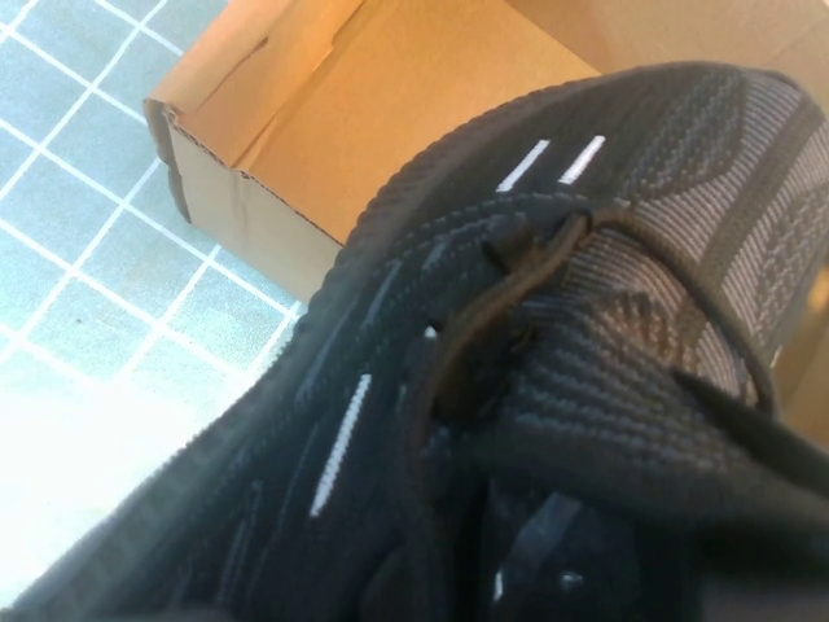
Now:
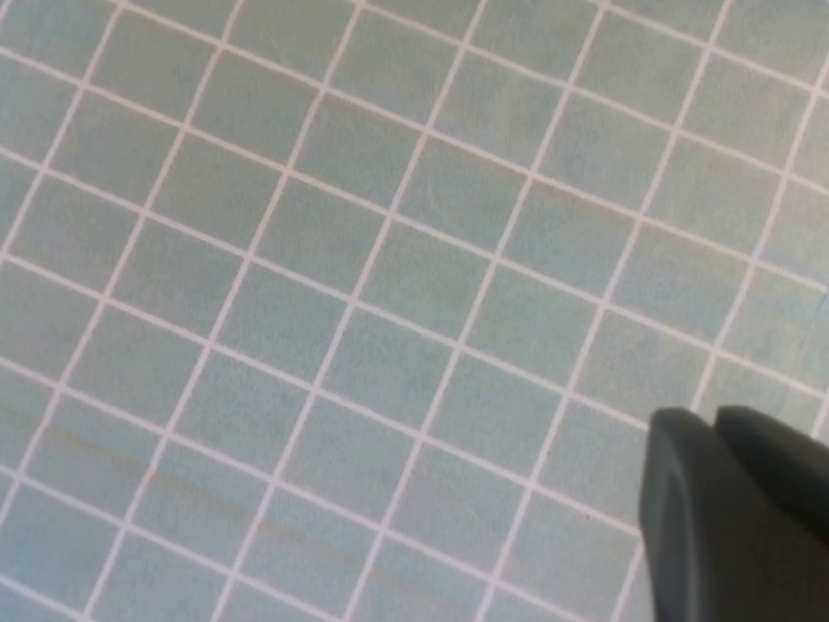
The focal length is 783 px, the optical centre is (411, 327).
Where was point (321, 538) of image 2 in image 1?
out of view
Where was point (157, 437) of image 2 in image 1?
out of view
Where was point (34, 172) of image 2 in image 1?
out of view
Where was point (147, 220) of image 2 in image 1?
out of view
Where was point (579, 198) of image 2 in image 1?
out of view
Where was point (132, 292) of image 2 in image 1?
out of view
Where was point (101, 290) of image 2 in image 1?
out of view
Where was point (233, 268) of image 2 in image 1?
out of view
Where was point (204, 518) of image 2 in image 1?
out of view
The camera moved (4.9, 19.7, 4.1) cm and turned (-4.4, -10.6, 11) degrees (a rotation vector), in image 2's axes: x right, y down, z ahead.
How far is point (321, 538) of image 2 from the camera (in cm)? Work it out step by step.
Same point in image 1: out of view, so can't triangulate
Depth: about 32.0 cm
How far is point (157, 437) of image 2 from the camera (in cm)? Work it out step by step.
Same point in image 1: out of view, so can't triangulate
Depth: about 32.6 cm
